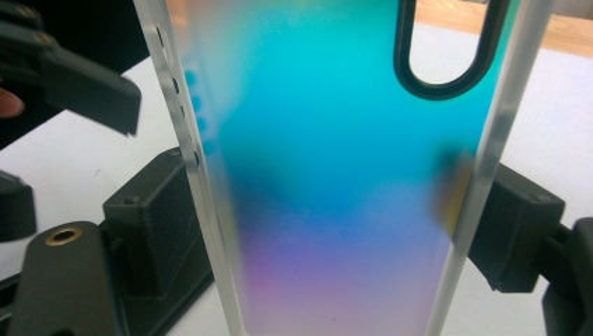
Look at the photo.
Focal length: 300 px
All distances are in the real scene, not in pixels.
**Question:** distance the point at x=74, y=251 and the point at x=555, y=175
**Answer:** 0.267 m.

**Question:** Calculate the distance from the point at x=72, y=140 to the point at x=562, y=65.
**Answer:** 0.513 m.

**Question:** quick q: the point at x=562, y=65 farther from cam than the point at x=361, y=154? Answer yes or no.
**Answer:** Yes.

